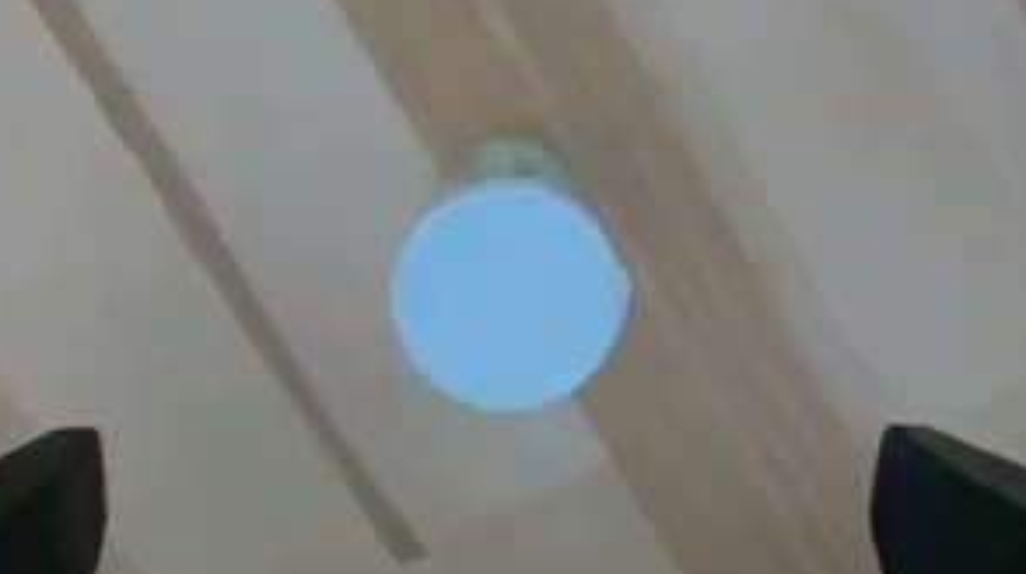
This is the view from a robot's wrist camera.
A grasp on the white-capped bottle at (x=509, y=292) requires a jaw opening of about 3 cm.
